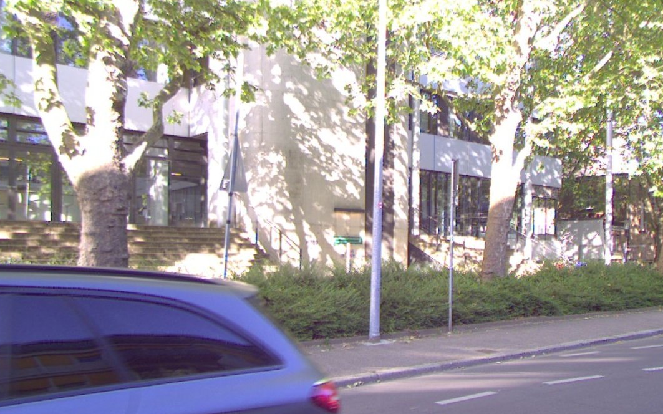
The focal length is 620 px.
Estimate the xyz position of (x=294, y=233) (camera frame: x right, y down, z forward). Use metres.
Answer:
(-1.16, 0.81, 19.35)

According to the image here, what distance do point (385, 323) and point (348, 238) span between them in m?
9.58

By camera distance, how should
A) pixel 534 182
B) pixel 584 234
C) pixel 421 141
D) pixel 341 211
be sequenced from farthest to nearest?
pixel 584 234 > pixel 534 182 > pixel 421 141 > pixel 341 211

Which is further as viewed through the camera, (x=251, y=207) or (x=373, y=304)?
(x=251, y=207)

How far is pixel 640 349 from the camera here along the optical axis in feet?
33.3

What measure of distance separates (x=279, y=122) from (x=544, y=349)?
456 inches

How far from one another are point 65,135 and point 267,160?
10.6 m

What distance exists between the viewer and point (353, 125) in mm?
20995

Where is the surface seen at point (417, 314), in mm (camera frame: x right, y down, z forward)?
(1622, 1945, 11448)

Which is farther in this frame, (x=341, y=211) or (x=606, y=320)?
(x=341, y=211)

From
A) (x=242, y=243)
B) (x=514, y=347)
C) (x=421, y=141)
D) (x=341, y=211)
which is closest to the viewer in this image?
(x=514, y=347)

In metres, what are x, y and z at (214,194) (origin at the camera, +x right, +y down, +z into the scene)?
(-3.84, -0.37, 20.82)

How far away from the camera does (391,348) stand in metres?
9.63

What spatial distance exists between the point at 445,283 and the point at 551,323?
247 centimetres

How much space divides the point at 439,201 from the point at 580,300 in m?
16.2

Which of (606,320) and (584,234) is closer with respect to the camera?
(606,320)

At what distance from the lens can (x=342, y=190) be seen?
67.4 ft

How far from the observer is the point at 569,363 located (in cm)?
891

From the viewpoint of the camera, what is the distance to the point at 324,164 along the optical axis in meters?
20.2

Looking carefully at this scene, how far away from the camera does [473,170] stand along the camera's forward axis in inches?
1258

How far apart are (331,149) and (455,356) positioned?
12040 mm

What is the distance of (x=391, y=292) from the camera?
38.7 feet

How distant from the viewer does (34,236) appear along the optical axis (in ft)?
49.4
